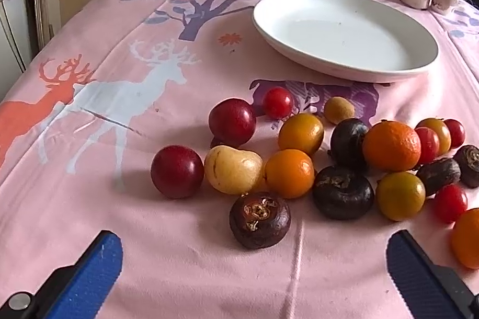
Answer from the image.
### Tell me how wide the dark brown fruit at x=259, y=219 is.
4 cm wide.

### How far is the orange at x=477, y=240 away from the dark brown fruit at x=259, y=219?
15 cm or so.

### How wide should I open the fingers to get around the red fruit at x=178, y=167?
The red fruit at x=178, y=167: about 4 cm.

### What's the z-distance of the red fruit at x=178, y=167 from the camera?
Maybe 22 cm.

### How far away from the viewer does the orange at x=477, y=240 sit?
Close to 17 cm.

